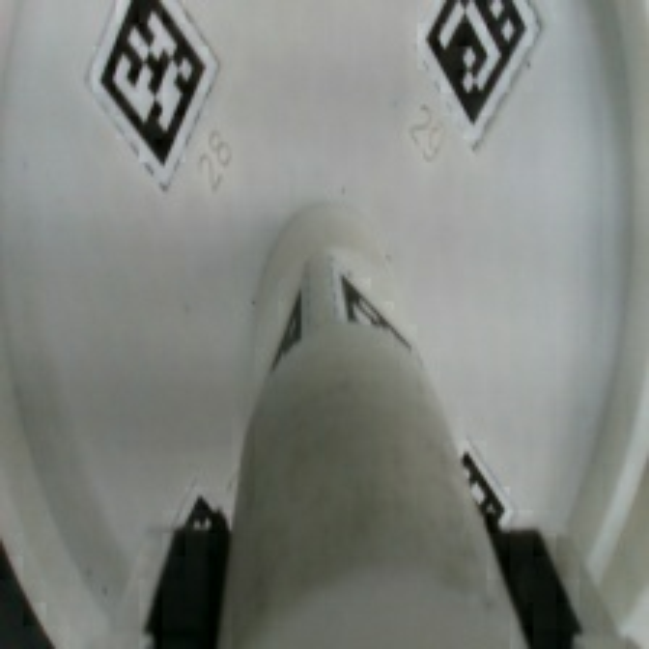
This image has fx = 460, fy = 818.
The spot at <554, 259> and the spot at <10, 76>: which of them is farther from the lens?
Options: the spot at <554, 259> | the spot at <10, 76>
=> the spot at <554, 259>
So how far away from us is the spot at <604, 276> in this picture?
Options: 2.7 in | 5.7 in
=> 5.7 in
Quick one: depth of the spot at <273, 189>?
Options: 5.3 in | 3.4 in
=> 5.3 in
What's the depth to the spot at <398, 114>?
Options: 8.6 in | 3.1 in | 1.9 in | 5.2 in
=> 5.2 in
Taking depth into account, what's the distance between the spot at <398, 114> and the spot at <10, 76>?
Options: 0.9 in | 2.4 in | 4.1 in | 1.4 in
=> 4.1 in
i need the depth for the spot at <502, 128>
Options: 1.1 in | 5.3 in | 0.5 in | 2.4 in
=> 5.3 in
